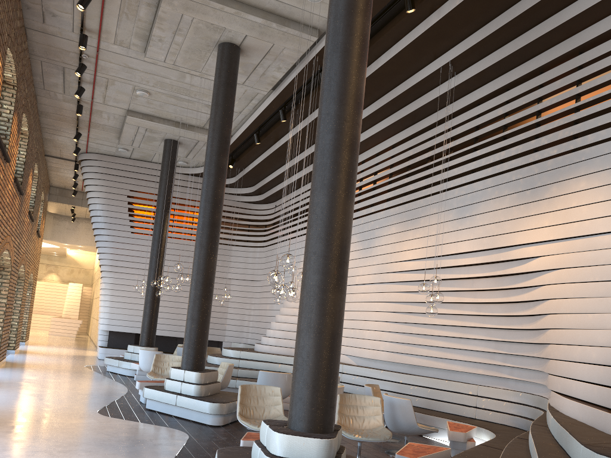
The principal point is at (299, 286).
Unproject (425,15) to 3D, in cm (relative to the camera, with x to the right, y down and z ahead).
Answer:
(173, -372, 722)

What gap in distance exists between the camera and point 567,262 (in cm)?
618

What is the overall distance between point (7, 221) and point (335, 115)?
8.22 m

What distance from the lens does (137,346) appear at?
12.8 m

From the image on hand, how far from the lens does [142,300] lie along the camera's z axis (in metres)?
16.2

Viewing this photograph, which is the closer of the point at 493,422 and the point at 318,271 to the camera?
the point at 318,271

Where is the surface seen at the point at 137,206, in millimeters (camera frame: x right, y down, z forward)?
(-4948, -2424, 16082)

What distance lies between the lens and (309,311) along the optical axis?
4.15m

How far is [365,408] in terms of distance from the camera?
6537mm

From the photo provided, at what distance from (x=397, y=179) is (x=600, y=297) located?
4.97 meters

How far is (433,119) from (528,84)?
1993 mm

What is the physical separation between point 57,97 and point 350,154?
1006cm

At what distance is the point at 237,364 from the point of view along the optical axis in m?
11.4

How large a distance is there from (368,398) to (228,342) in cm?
1028

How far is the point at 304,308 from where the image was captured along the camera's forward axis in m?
4.19

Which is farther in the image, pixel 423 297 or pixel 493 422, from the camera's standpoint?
pixel 423 297

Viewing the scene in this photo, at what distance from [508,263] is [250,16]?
203 inches

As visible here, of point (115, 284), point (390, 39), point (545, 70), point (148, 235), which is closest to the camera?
point (545, 70)

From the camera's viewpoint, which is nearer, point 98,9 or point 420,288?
point 420,288

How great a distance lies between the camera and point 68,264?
34.4 m

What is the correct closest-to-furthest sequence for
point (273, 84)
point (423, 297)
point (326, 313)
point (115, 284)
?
1. point (326, 313)
2. point (423, 297)
3. point (273, 84)
4. point (115, 284)

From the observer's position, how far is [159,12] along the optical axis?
788cm

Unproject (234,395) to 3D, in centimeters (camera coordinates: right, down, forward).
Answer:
(-104, 175, 837)
